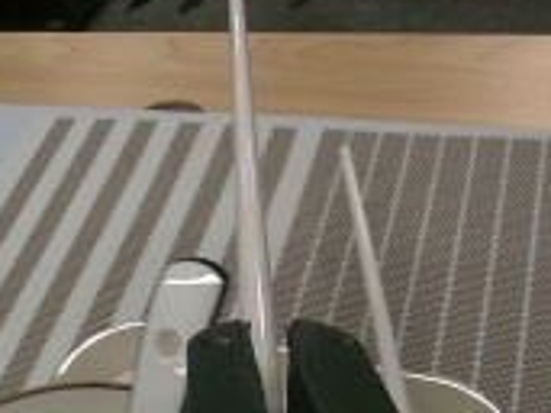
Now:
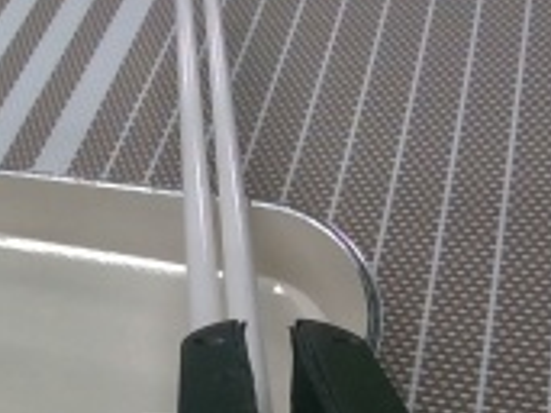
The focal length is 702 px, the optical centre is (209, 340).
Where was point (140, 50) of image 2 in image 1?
[302, 221]
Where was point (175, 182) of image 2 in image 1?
hidden
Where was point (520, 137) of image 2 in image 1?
out of view
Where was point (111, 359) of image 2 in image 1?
out of view
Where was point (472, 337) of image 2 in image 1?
out of view
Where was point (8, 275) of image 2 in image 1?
hidden
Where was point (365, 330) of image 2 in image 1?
out of view
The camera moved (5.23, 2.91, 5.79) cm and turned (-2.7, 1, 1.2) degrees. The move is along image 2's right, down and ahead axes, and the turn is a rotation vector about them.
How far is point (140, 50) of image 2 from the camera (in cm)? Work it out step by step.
Same point in image 1: (302, 221)
Lens distortion: small
Corrected for the turn = (302, 221) rotated by (2.7, -1, -1.2) degrees = (287, 185)
Shift in x = 287 - 140 = 147 px
Pixels from centre = 287 - 209 = 78 px
Depth = (focal length · move right - pixels from centre · move ahead) / shift = (702 · 5.23 - 78 · 5.79) / 147 = (3671.46 - 451.62) / 147 = 3219.84 / 147 = 21.9 cm
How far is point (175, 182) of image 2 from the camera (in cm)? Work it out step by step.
Same point in image 1: hidden, so can't triangulate
Depth by eye ≈ 18.4 cm
